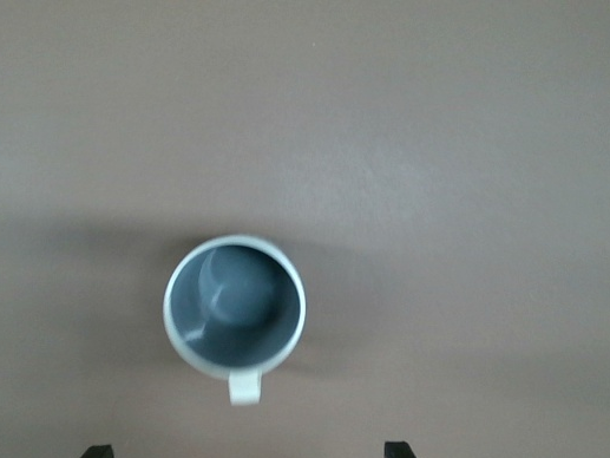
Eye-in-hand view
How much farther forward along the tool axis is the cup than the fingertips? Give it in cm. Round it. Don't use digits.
twenty centimetres

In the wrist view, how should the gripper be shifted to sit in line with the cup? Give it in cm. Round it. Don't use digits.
left: two centimetres and up: three centimetres

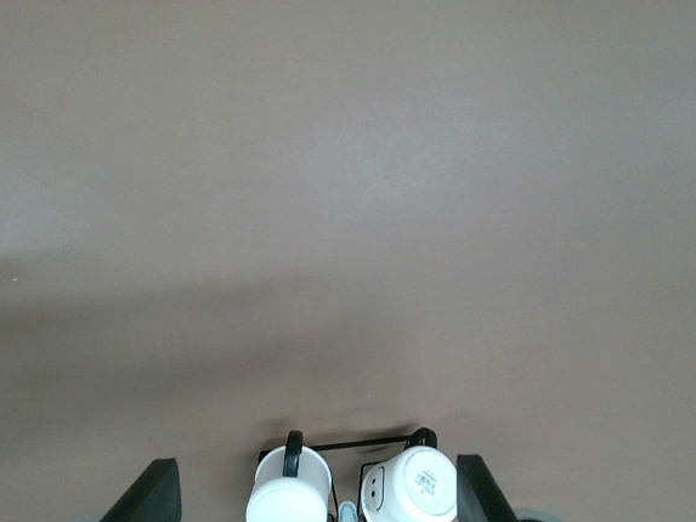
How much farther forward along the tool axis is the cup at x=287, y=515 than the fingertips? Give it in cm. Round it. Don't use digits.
thirty centimetres

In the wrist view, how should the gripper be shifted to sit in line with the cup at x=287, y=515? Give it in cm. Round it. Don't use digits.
left: five centimetres and down: twenty centimetres

